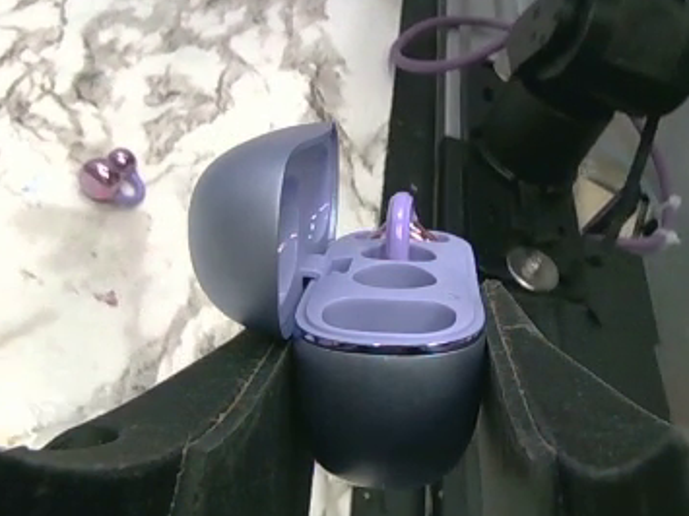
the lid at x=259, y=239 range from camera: 3.8 in
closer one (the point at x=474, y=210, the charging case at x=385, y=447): the charging case at x=385, y=447
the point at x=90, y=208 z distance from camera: 13.3 in
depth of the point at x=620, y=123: 20.9 in
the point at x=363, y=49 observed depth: 19.1 in
